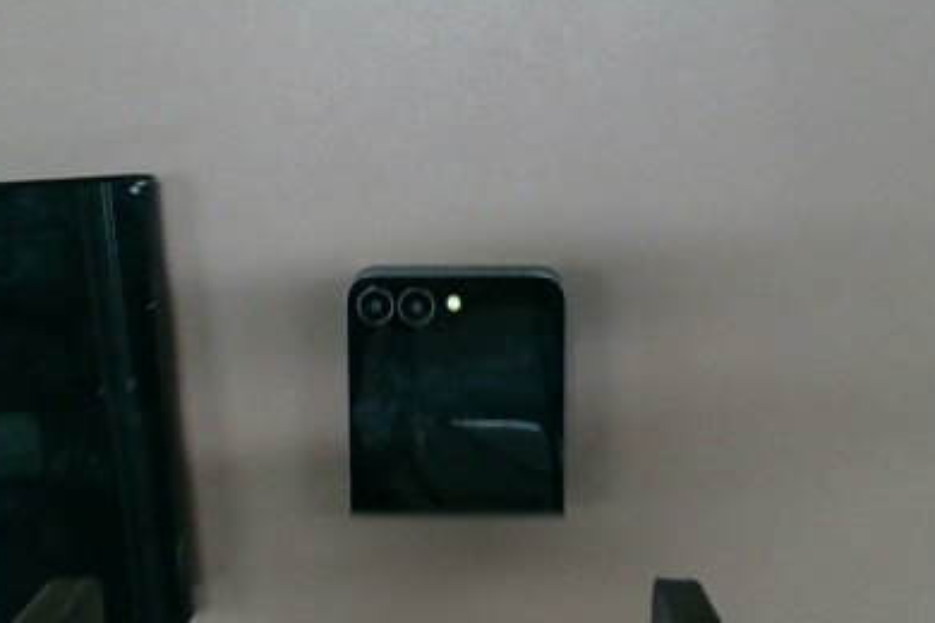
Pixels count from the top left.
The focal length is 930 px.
Input: Of the small black phone at pixel 456,398 and the slab at pixel 68,398, how many sit further right in the photo than the slab at pixel 68,398: none or one?
Output: one
Input: Reading the image from its left edge, does the small black phone at pixel 456,398 come later than the slab at pixel 68,398?
Output: yes
